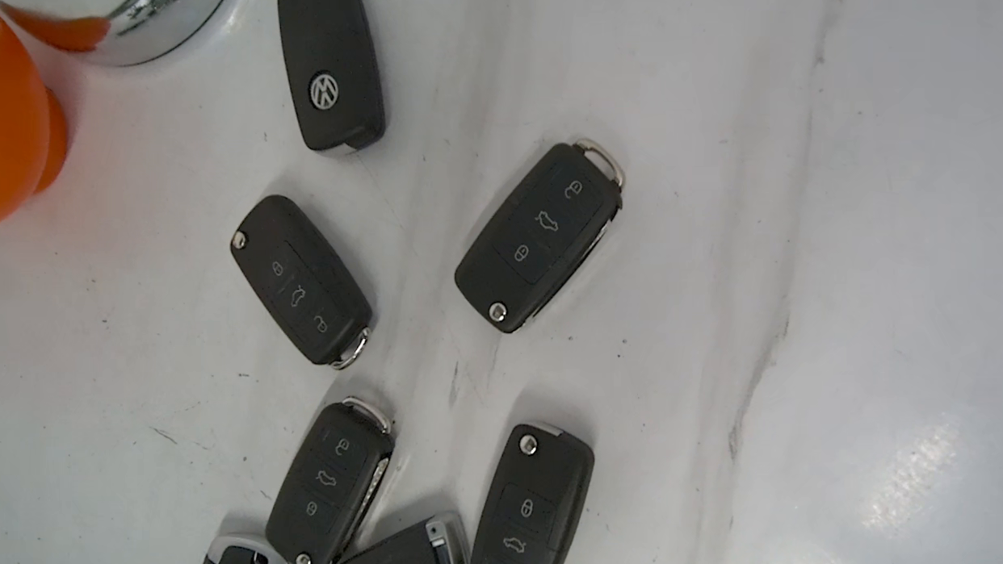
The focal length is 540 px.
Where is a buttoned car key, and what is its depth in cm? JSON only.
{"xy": [532, 247], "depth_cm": 19.2}
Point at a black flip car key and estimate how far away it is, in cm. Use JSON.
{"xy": [537, 492], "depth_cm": 19.5}
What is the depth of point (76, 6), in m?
0.228
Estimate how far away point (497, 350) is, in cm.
21.4
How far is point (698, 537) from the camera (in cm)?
19.8
